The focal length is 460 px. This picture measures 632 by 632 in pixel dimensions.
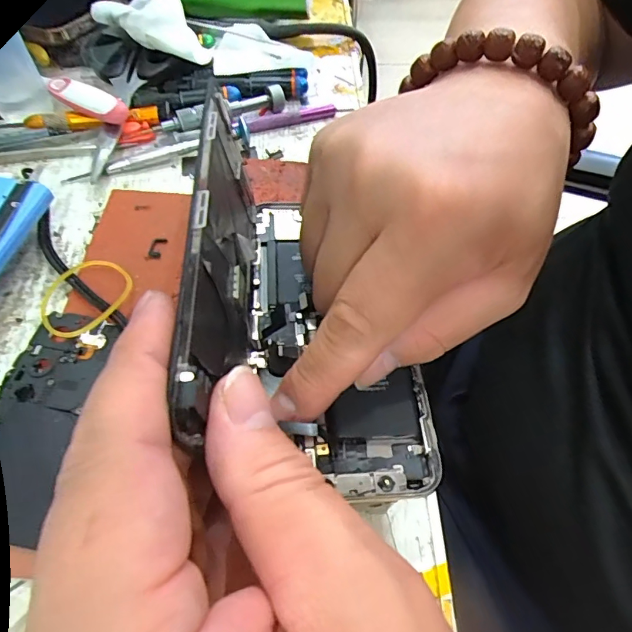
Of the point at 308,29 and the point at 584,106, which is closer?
the point at 584,106

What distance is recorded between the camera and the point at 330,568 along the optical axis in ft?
0.290

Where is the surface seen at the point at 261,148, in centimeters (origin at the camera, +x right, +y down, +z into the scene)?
(-3.7, -11.3, 31.2)

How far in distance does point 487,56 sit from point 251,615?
0.665ft

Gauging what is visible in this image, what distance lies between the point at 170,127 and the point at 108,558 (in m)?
0.297

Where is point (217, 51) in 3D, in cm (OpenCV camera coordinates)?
(-7.8, -20.7, 36.3)

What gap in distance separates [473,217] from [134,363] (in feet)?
0.323

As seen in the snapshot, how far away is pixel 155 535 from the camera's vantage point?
0.077m

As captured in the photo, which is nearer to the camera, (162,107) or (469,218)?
(469,218)

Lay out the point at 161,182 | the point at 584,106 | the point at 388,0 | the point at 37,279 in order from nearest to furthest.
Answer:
the point at 584,106, the point at 37,279, the point at 161,182, the point at 388,0

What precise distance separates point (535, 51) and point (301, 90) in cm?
20.2

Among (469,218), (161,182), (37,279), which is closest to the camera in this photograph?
(469,218)

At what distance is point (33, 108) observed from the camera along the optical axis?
320mm

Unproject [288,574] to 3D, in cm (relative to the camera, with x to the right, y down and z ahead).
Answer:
(-0.5, 5.0, 9.0)

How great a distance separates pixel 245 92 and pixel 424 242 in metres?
0.265

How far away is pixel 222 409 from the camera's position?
0.366 feet

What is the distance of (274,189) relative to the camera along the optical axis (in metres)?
0.246

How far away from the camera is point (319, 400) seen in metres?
0.156

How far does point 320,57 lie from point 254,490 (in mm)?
371

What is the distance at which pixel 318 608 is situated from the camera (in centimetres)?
8.3

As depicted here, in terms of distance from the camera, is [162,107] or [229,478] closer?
[229,478]

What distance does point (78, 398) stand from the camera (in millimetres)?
203

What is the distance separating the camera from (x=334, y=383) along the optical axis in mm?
154
